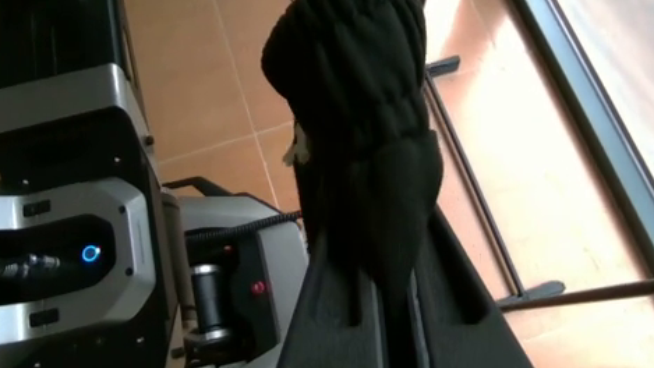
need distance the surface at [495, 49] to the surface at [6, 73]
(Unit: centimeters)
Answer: Estimated: 128.8 centimeters.
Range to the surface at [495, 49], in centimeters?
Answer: Maybe 138.6 centimeters.
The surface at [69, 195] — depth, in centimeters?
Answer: Maybe 43.9 centimeters.
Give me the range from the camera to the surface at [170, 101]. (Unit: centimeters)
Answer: Roughly 141.6 centimeters from the viewpoint.
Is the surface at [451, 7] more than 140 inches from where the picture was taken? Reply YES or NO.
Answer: NO
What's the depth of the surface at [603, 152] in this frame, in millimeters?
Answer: About 1256 millimeters.
